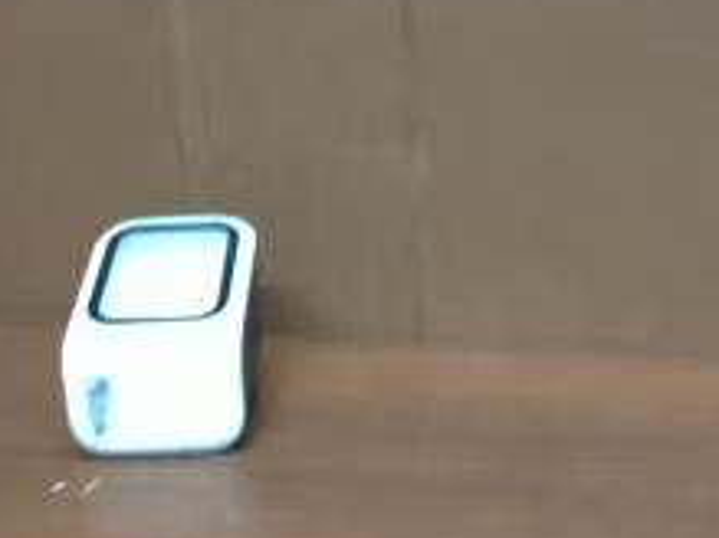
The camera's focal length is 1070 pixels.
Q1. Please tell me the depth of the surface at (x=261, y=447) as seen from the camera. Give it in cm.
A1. About 53.9 centimetres

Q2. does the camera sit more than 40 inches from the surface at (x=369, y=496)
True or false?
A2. False

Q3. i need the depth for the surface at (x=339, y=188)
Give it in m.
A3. About 0.642 metres

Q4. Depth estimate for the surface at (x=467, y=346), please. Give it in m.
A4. About 0.649 metres

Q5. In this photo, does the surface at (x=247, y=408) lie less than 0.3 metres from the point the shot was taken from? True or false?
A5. False

